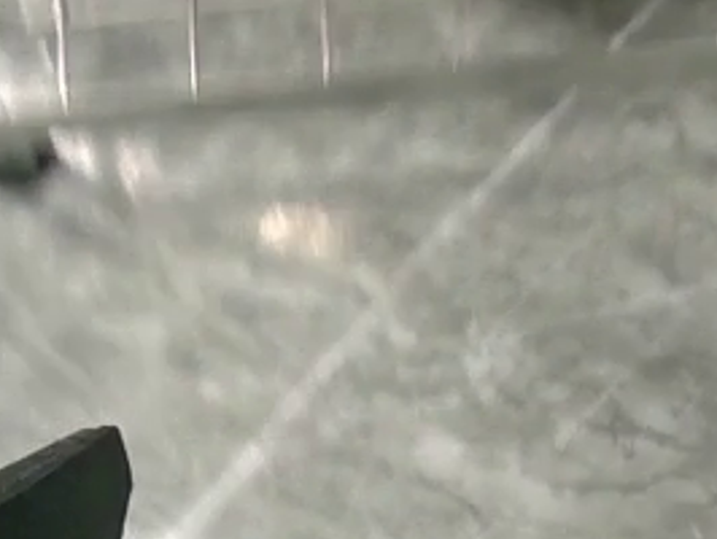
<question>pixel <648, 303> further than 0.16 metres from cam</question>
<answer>yes</answer>
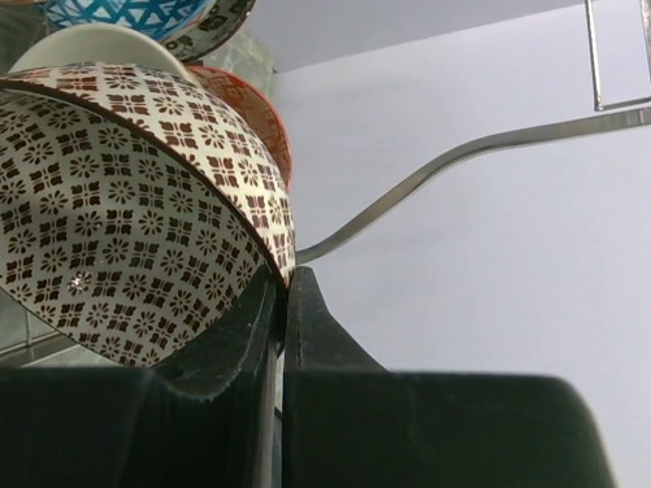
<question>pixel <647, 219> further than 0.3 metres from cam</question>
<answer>yes</answer>
